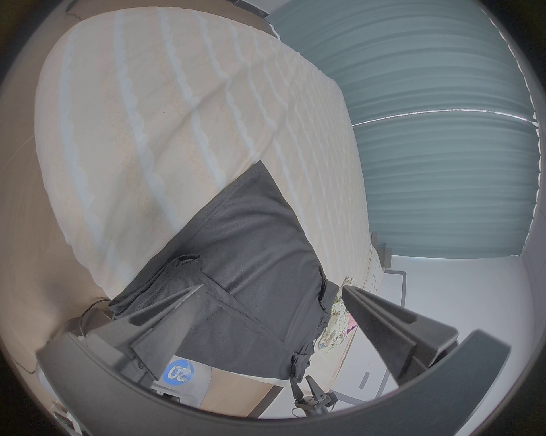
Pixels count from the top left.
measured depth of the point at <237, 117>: 20.9 centimetres
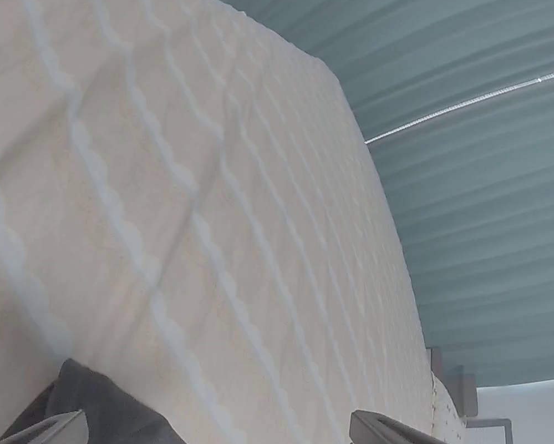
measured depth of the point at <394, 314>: 82.3 centimetres
